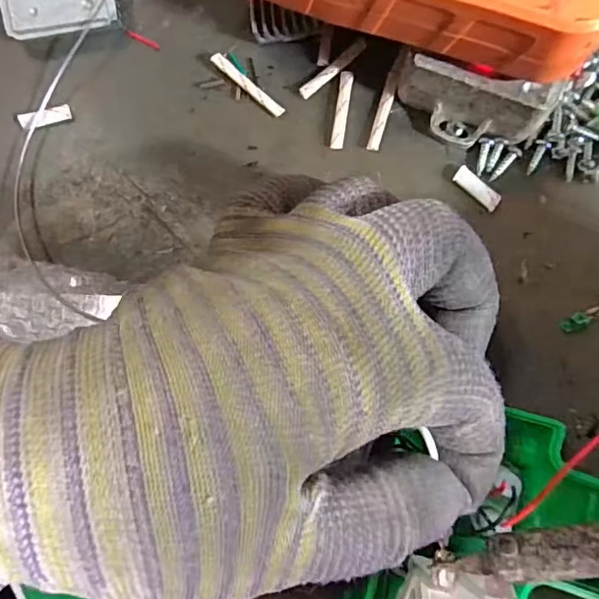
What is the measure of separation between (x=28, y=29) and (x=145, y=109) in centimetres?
5.7

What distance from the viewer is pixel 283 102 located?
21.8 cm

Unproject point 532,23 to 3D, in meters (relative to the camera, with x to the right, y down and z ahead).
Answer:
(0.064, -0.077, 0.151)

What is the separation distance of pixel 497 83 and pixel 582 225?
2.60 inches

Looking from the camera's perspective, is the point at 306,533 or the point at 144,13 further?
the point at 144,13

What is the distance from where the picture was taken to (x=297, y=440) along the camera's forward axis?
111 millimetres

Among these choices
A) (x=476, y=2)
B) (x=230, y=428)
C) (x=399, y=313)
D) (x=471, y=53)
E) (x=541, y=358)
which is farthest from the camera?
(x=541, y=358)

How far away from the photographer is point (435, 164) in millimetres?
215

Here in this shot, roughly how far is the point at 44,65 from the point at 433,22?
0.525 ft

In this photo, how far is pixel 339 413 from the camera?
4.45 inches

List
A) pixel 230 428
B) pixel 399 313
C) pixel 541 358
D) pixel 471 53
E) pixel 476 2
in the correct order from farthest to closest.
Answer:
pixel 541 358
pixel 471 53
pixel 476 2
pixel 399 313
pixel 230 428

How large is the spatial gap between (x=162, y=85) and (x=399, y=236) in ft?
0.45

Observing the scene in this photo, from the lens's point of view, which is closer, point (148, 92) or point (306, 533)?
point (306, 533)

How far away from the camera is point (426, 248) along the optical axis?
144 mm

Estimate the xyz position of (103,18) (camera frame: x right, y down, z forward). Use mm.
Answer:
(-80, -115, 210)

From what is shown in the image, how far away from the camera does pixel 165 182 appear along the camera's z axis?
21.7 cm

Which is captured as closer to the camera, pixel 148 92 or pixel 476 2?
pixel 476 2

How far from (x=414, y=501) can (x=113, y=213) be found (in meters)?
0.15

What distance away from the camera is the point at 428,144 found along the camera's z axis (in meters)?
0.22

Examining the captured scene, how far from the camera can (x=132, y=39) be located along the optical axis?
0.22 metres

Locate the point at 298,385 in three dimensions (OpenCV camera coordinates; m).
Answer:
(-0.001, 0.017, 0.111)

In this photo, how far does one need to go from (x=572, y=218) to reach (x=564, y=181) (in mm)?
15

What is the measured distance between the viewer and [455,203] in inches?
8.42
